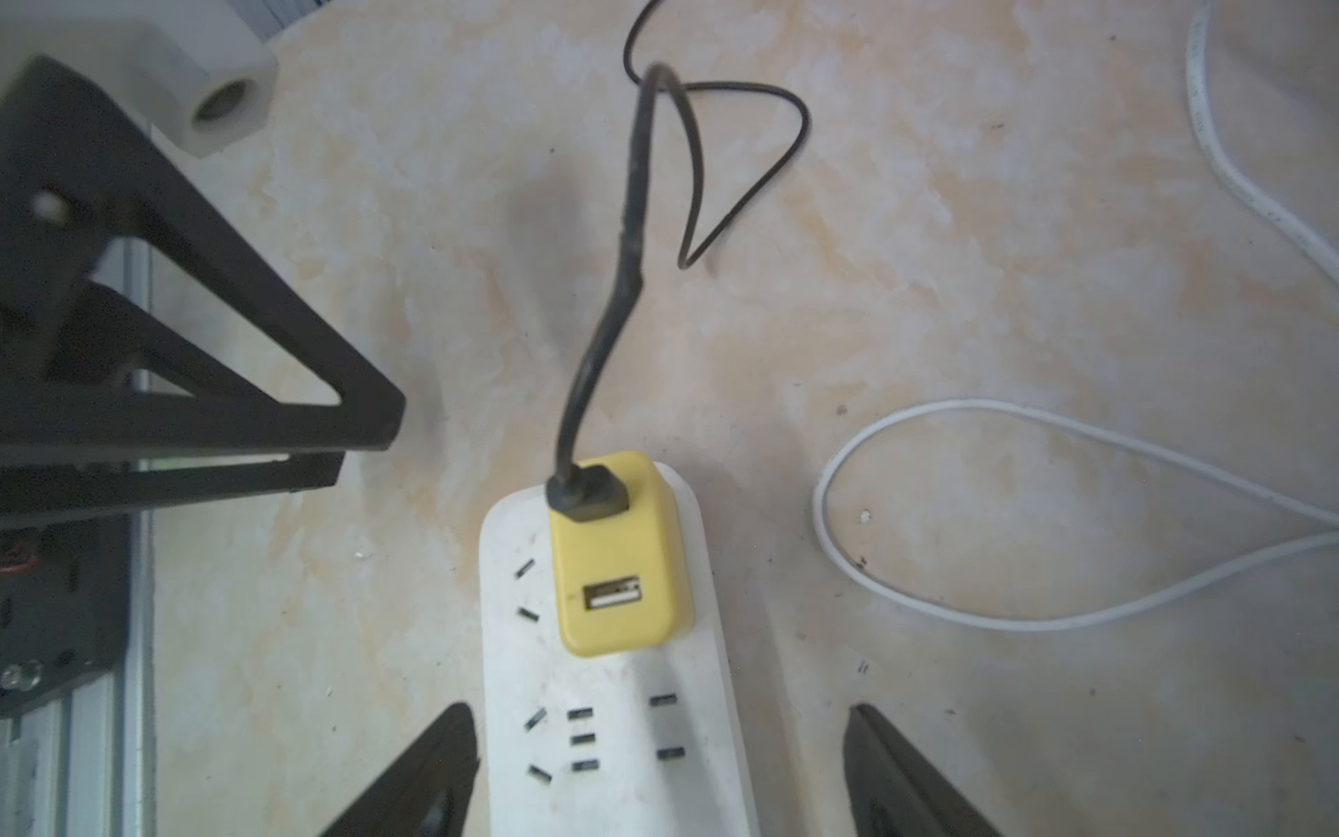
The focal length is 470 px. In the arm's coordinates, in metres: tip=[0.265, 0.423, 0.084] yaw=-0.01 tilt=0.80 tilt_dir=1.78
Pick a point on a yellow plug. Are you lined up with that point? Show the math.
Yellow plug: pixel (621, 570)
Spot straight below the gripper: (696, 671)
Error right in the image ≈ -0.011 m
Error up in the image ≈ 0.023 m
Image right, in the arm's axes = (cos(yaw), sin(yaw)) = (cos(-0.01), sin(-0.01)) = (1.000, -0.010)
Image up, in the arm's axes = (-sin(yaw), cos(yaw)) = (0.010, 1.000)
Move = error right × image right + error up × image up = -0.011 × (1.000, -0.010) + 0.023 × (0.010, 1.000) = (-0.011, 0.023) m
Target = tip + move = (0.265, 0.423) + (-0.011, 0.023) = (0.254, 0.446) m
Distance to move = √((-0.011)² + 0.023²) = 0.025 m
Lined up (within 0.02 m)? 0.025 ≥ 0.02, so no
